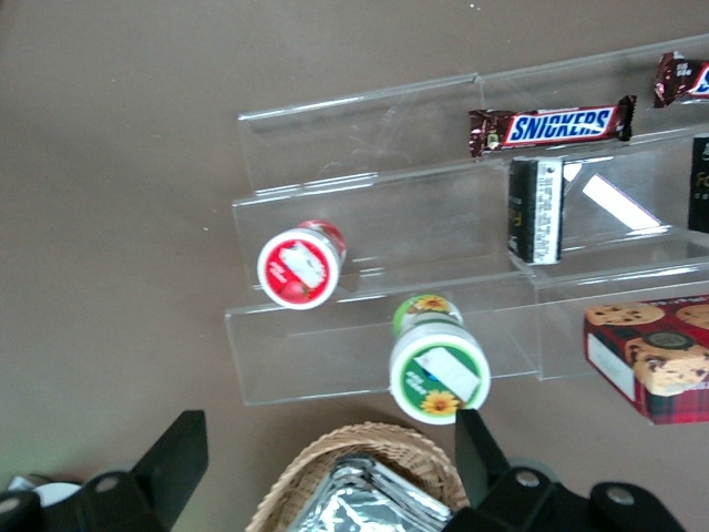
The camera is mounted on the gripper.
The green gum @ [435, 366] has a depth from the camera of 0.232 meters.
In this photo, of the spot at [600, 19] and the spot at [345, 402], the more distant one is the spot at [345, 402].
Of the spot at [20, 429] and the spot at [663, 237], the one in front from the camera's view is the spot at [663, 237].
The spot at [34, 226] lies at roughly 0.475 meters from the camera.
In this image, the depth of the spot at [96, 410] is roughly 0.522 meters.
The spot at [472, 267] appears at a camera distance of 0.433 meters.
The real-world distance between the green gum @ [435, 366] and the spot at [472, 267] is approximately 0.221 meters.
